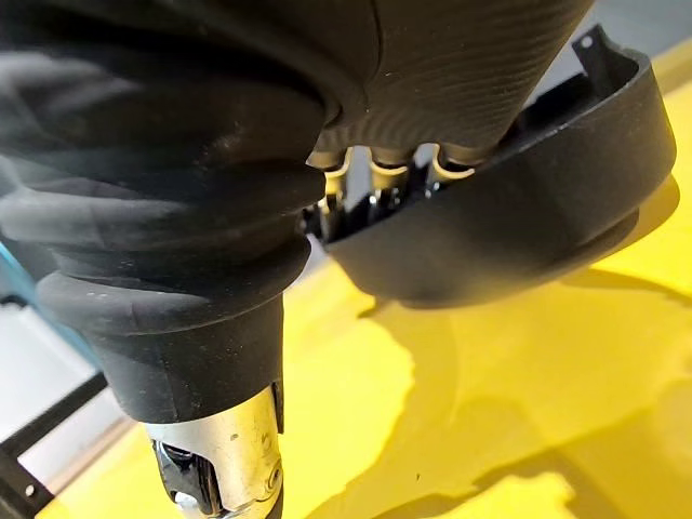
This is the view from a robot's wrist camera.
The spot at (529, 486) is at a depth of 98mm.
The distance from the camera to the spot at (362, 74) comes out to 65mm.
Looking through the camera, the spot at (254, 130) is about 54mm away.
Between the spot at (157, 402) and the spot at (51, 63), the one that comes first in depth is the spot at (51, 63).
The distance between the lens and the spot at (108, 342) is 65mm.
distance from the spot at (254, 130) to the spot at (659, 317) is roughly 150mm
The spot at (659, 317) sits 118mm from the camera.
